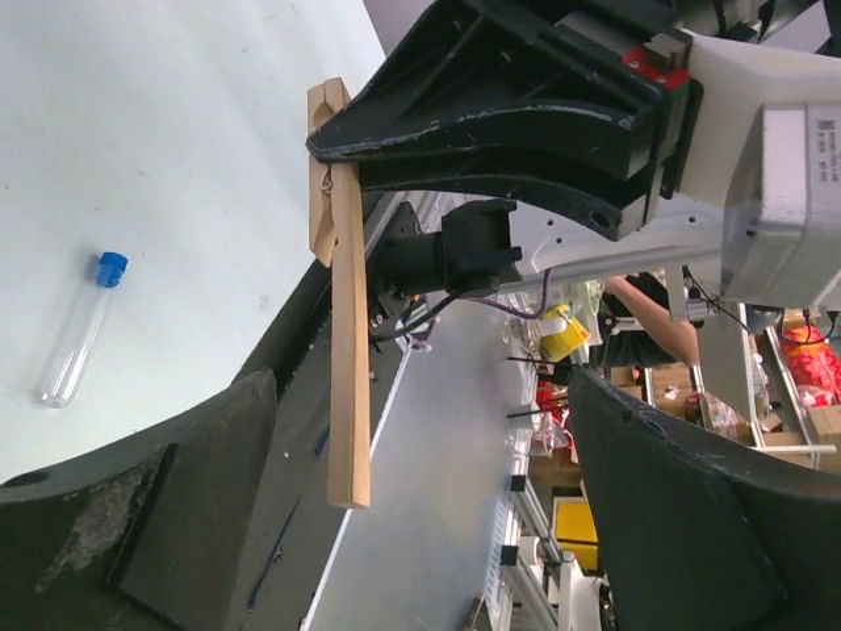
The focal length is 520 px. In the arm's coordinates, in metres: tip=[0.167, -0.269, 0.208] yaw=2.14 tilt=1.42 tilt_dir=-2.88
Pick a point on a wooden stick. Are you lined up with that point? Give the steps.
Wooden stick: pixel (337, 230)
Spot straight below the gripper: (31, 428)
Error right in the image ≈ -0.004 m
Error up in the image ≈ 0.056 m
Image right, in the arm's axes = (cos(yaw), sin(yaw)) = (cos(2.14), sin(2.14)) = (-0.539, 0.842)
Image up, in the arm's axes = (-sin(yaw), cos(yaw)) = (-0.842, -0.539)
Move = error right × image right + error up × image up = -0.004 × (-0.539, 0.842) + 0.056 × (-0.842, -0.539) = (-0.045, -0.034) m
Goal = tip + move = (0.167, -0.269) + (-0.045, -0.034) = (0.122, -0.303) m
Length of the move = √((-0.045)² + (-0.034)²) = 0.056 m
Lined up (within 0.02 m)? 0.056 ≥ 0.02, so no
